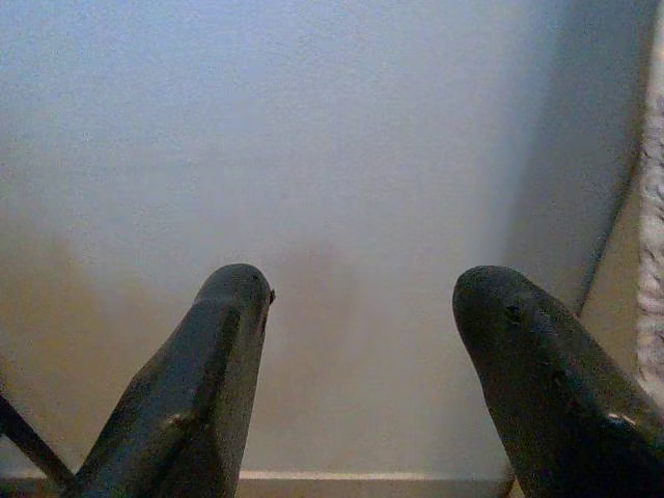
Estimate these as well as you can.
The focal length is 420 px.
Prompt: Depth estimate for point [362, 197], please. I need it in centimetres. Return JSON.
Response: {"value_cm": 43.4}

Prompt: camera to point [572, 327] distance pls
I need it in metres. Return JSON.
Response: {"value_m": 0.071}

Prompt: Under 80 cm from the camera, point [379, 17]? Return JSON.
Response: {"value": true}

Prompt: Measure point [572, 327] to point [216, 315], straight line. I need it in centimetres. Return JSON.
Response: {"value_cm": 6.1}

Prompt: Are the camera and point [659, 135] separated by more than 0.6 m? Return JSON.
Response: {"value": false}

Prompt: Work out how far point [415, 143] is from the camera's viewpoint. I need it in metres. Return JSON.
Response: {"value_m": 0.404}

